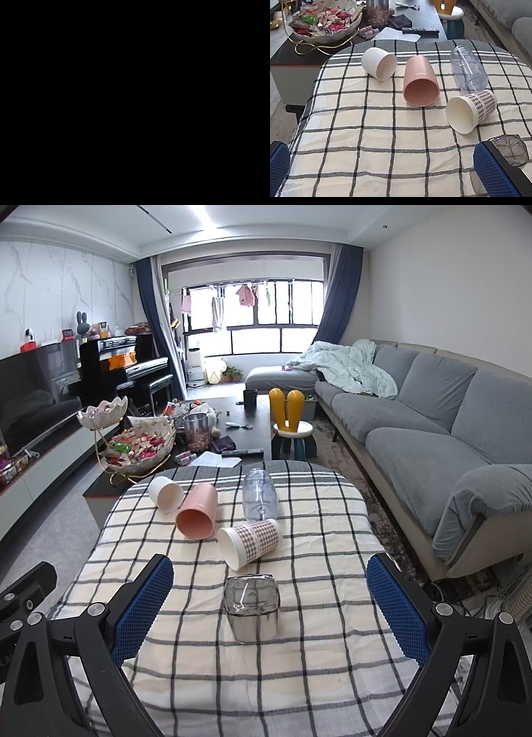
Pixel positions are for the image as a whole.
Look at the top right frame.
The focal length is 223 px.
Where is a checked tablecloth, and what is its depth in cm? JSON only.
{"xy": [384, 178], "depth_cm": 34.1}
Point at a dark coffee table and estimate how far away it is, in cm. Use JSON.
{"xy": [424, 5], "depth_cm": 122.3}
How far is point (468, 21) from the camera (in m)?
1.996
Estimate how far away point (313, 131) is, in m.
0.422
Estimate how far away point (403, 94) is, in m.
0.455
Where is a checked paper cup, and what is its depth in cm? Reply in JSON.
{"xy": [471, 110], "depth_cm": 36.9}
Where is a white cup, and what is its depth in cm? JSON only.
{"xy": [379, 63], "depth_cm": 50.0}
